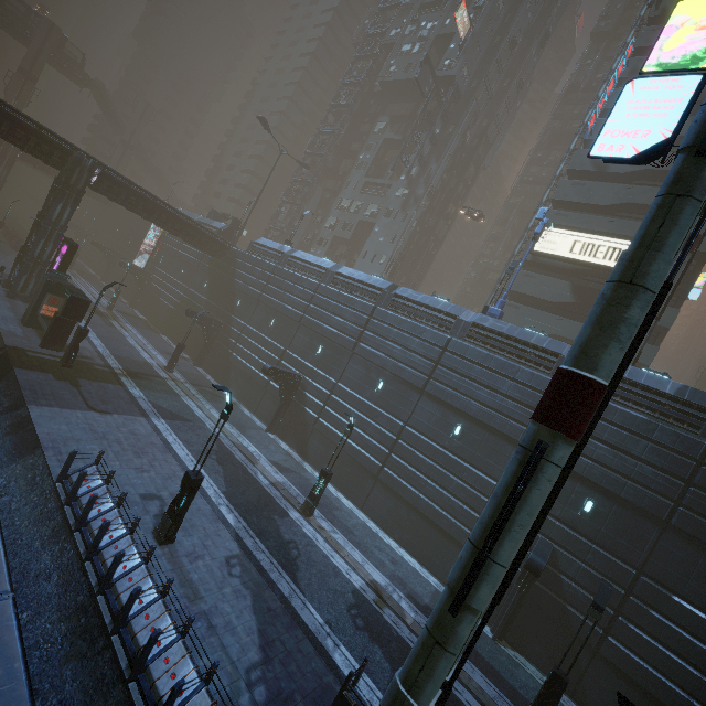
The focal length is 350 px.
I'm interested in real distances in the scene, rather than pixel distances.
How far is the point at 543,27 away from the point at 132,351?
64.0 m

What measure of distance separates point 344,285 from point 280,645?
72.1 ft

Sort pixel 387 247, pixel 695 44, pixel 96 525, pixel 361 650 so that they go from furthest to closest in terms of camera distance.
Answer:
1. pixel 387 247
2. pixel 361 650
3. pixel 96 525
4. pixel 695 44

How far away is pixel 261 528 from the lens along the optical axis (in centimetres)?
1512

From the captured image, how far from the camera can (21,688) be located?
7074mm

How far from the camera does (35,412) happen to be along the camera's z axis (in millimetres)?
15055

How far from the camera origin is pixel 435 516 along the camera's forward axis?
62.5 ft

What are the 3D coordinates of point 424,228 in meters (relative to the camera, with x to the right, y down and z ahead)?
(9.81, -17.11, 48.66)

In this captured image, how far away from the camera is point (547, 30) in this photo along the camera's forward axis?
48125 millimetres

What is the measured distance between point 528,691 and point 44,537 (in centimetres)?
1812

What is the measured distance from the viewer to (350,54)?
69812 mm

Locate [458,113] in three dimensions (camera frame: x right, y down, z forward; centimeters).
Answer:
(1289, -2935, 4319)

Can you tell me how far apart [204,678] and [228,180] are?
3015 inches

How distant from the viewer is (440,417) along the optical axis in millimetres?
20500

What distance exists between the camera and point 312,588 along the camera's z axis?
13.2 metres

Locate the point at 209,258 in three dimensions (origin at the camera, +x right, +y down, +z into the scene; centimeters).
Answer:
(-1552, -1017, 3806)

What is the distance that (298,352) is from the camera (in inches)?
1096

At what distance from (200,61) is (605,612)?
108 metres

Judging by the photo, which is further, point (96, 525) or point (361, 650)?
point (361, 650)

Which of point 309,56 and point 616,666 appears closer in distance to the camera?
point 616,666

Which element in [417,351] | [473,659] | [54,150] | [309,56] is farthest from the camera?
[309,56]

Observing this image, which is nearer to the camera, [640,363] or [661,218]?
[661,218]

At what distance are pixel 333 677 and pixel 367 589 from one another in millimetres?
4740
